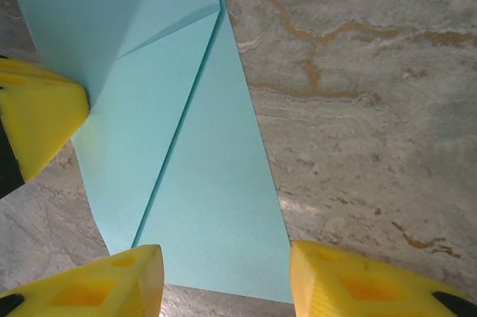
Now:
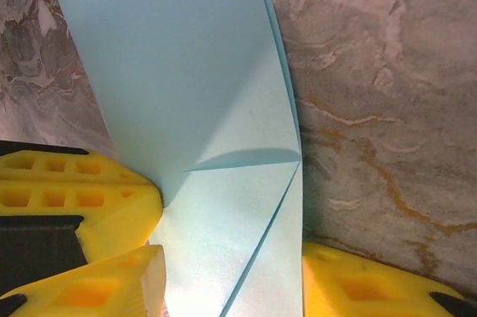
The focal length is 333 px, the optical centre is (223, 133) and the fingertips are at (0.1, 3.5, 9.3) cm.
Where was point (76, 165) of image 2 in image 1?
out of view
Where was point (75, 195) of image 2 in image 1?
out of view
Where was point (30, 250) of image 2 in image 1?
out of view
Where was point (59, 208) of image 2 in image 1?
out of view
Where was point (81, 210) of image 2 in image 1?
[0, 83]
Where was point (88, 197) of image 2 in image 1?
[8, 79]
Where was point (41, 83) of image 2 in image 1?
out of view
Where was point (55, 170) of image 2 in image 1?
out of view
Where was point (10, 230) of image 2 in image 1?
out of view
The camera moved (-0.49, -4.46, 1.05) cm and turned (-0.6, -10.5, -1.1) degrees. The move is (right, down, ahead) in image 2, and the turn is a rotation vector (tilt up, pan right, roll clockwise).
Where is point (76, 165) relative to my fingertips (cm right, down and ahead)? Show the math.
Same point in image 1: out of view, so can't triangulate
Depth by eye ≈ 13.7 cm
Right of the camera = (x - centre x) · depth / focal length = (76 - 223) · 13.7 / 333 = -6.0 cm
Down from the camera = (y - centre y) · depth / focal length = (165 - 133) · 13.7 / 333 = 1.3 cm
From the fingertips = (right, down, depth) - fingertips = (-6.0, 1.3, 13.7) - (0.1, 3.5, 9.3) = (-6.1, -2.2, 4.4) cm
Would closing now pinch that exact spot? no
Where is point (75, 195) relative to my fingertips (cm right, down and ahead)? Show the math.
Same point in image 1: out of view, so can't triangulate
Depth by eye ≈ 11.8 cm
Right of the camera = (x - centre x) · depth / focal length = (75 - 223) · 11.8 / 333 = -5.2 cm
Down from the camera = (y - centre y) · depth / focal length = (195 - 133) · 11.8 / 333 = 2.2 cm
From the fingertips = (right, down, depth) - fingertips = (-5.2, 2.2, 11.8) - (0.1, 3.5, 9.3) = (-5.3, -1.3, 2.5) cm
Would closing now pinch that exact spot? no
